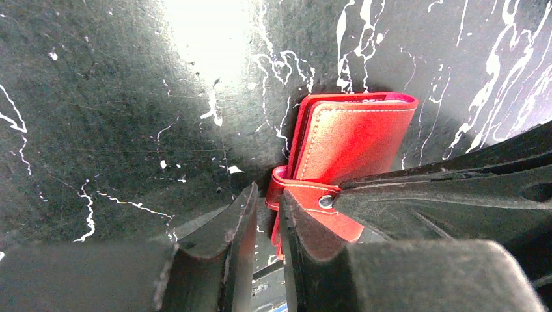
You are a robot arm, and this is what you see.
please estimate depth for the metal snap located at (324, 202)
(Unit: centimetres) 16 centimetres.
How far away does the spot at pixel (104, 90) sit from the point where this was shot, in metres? 0.09 metres.
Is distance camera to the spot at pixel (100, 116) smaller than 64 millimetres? No.
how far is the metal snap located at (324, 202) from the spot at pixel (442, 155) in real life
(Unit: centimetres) 16 centimetres.
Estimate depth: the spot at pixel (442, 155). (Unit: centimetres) 25 centimetres.
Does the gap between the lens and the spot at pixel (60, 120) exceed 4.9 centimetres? Yes.
